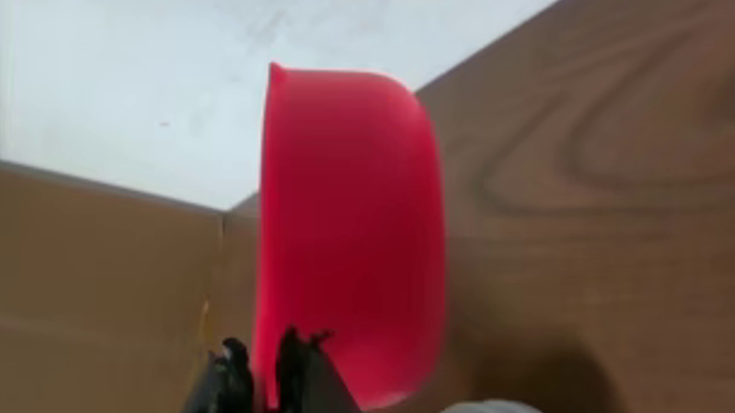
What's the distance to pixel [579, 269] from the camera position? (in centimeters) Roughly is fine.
44 cm

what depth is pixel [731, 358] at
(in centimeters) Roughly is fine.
34 cm

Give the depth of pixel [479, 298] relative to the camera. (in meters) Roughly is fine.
0.51 m

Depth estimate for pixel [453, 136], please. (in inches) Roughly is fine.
23 in

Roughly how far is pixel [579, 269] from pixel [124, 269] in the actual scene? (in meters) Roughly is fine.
0.84 m

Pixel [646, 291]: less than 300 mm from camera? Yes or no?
no

